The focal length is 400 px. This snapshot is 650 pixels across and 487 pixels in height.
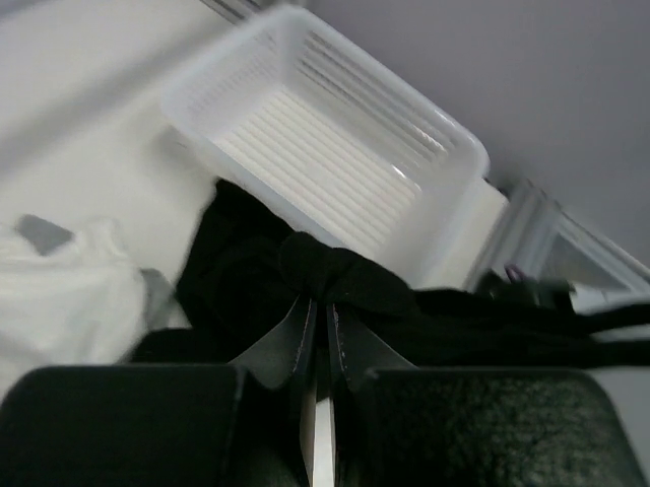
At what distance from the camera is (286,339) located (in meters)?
0.094

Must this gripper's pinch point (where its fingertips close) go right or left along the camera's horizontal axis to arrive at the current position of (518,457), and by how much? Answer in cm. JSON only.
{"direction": "right", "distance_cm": 1.6}

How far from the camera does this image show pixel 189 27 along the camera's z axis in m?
0.597

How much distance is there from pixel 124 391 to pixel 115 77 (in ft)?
2.007

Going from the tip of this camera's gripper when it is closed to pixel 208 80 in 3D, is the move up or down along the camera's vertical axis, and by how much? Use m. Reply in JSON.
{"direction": "up", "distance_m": 0.215}

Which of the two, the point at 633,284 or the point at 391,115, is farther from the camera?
the point at 633,284

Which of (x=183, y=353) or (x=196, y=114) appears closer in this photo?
(x=183, y=353)

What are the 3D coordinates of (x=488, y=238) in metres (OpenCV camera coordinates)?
(0.246, -0.017, 0.609)

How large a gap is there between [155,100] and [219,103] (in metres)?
0.095

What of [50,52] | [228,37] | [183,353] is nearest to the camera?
[183,353]

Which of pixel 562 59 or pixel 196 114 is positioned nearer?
pixel 196 114

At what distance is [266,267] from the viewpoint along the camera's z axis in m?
0.431

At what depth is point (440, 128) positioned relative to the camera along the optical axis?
533 mm

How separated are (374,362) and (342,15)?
703 mm

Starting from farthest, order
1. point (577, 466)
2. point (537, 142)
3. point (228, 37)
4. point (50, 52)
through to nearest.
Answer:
point (537, 142)
point (50, 52)
point (228, 37)
point (577, 466)

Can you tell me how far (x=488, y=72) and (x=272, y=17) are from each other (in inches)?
12.69

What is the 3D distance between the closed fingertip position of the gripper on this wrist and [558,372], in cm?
11.8

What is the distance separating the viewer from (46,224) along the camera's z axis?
42.9cm

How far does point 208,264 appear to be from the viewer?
445 millimetres

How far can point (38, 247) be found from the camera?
41.9 centimetres

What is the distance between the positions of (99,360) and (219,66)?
0.347 m

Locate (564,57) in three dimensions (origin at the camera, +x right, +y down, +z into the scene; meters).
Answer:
(0.314, -0.255, 0.522)

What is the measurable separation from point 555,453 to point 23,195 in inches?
21.39

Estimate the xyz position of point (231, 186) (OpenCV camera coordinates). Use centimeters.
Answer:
(-11.7, -7.7, 48.5)

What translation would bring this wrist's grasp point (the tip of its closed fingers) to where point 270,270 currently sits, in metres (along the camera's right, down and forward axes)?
(-0.060, 0.005, 0.282)

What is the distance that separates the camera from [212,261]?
449 mm

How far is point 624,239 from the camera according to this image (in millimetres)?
655
